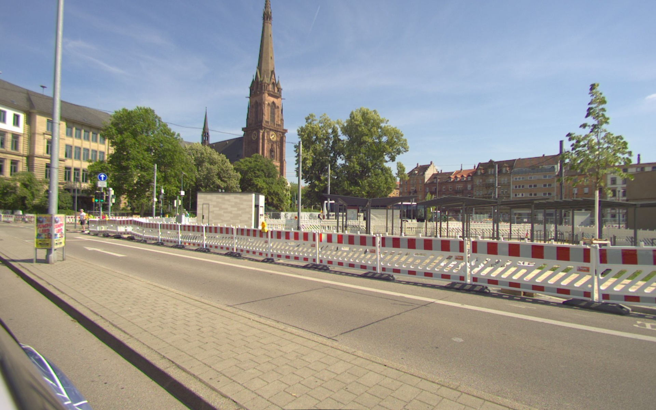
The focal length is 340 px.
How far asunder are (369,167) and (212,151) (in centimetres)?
3609

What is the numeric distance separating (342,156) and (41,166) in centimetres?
5590

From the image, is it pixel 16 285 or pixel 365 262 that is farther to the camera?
pixel 365 262

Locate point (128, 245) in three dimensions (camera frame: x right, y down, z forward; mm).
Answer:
(-9657, 2018, 16911)

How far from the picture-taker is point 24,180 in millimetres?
55425

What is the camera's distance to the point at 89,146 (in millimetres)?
72533

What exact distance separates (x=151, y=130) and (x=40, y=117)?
830 inches

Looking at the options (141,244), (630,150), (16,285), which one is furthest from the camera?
(141,244)

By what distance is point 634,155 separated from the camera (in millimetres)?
9951

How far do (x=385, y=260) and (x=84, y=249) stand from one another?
12348 millimetres

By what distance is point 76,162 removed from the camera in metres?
70.1

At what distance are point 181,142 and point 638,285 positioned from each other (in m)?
69.5

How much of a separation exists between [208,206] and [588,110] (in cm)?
1955

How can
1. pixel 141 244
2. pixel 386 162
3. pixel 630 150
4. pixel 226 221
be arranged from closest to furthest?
pixel 630 150 < pixel 141 244 < pixel 226 221 < pixel 386 162

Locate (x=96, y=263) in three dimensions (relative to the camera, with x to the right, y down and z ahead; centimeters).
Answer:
(-652, 168, 981)

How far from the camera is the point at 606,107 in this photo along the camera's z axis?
11042mm

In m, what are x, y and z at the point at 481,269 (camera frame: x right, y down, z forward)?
(4.58, 1.84, 9.81)

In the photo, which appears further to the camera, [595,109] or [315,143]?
[315,143]

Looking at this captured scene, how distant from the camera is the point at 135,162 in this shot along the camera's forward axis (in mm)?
58852

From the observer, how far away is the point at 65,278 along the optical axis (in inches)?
273

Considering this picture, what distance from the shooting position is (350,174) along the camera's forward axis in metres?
59.6

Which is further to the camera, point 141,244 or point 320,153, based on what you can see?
point 320,153

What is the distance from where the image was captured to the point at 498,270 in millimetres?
10024
